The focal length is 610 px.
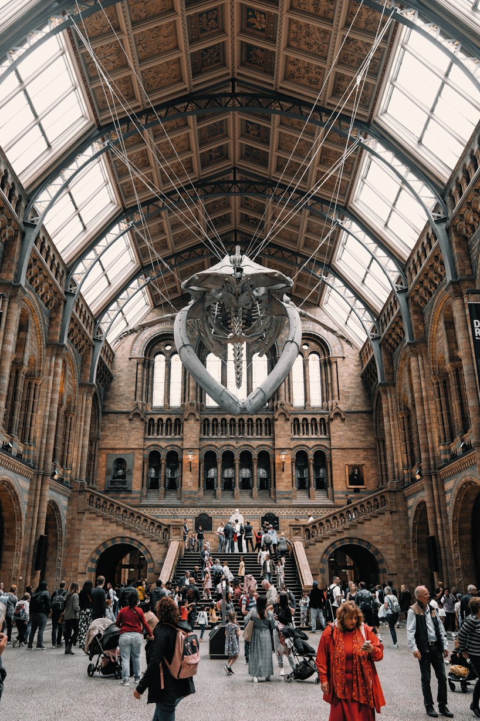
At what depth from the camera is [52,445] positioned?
78.4 ft

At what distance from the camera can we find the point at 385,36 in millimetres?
18449

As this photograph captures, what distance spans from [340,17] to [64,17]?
8.23 metres

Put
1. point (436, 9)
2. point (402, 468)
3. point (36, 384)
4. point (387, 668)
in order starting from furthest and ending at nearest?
point (402, 468)
point (36, 384)
point (436, 9)
point (387, 668)

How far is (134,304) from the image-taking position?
116 feet

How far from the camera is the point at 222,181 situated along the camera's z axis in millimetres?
28297

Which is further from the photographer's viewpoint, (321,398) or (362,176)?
(321,398)

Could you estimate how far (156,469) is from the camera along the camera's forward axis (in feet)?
114

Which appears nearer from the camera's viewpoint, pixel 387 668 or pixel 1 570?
pixel 387 668

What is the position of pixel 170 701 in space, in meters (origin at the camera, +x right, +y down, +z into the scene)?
(-0.52, 2.55, 4.67)

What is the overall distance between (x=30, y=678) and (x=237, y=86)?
2095 centimetres

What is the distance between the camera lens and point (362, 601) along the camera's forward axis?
50.5 feet

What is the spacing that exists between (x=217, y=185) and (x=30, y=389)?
13.0 meters

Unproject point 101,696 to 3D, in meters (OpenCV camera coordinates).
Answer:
(-1.93, 4.64, 8.58)

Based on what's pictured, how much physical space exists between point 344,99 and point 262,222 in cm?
1117

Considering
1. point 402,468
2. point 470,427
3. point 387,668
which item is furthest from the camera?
point 402,468

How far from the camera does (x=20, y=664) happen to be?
1147 centimetres

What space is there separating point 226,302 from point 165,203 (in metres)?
15.8

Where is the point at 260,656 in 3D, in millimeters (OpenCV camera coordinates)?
(329, 4747, 10020)

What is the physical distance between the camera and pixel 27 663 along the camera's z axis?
38.2 ft

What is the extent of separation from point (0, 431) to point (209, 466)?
17497 millimetres

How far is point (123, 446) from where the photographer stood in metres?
34.4

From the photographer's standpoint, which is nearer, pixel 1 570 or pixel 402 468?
pixel 1 570
